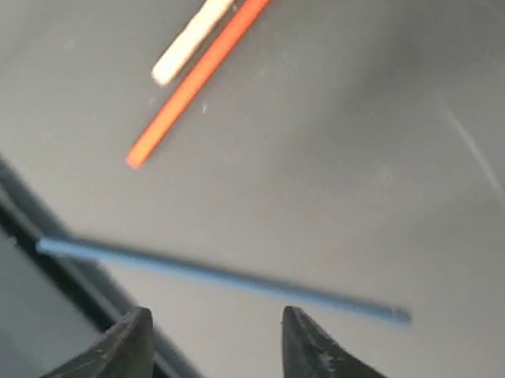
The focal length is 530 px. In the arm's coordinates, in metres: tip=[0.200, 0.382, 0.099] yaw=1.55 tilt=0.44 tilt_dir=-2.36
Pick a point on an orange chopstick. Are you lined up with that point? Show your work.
Orange chopstick: at (234, 25)
Going straight down, the gripper lands at: (287, 187)
Offset right in the image ≈ -0.022 m
Offset up in the image ≈ 0.062 m
Image right, in the arm's axes = (cos(yaw), sin(yaw)) = (cos(1.55), sin(1.55)) = (0.021, 1.000)
Image up, in the arm's axes = (-sin(yaw), cos(yaw)) = (-1.000, 0.021)
Move = offset right × image right + offset up × image up = -0.022 × (0.021, 1.000) + 0.062 × (-1.000, 0.021) = (-0.062, -0.021) m
New position = tip + move = (0.200, 0.382) + (-0.062, -0.021) = (0.138, 0.361) m
Distance to move = √((-0.062)² + (-0.021)²) = 0.065 m
Lined up (within 0.02 m)? 0.065 ≥ 0.02, so no
